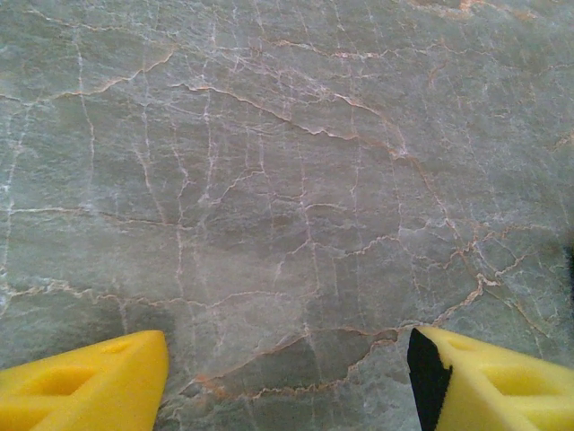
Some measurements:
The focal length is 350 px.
> Compute the depth of pixel <194, 48> in camera coordinates.
0.133 meters.
> Less than 0.1 meters from the camera: is that where pixel <142, 362> is? (Y/N)
Y.
> Next, the distance between pixel <438, 261> and pixel <142, 362>.
0.120 meters.
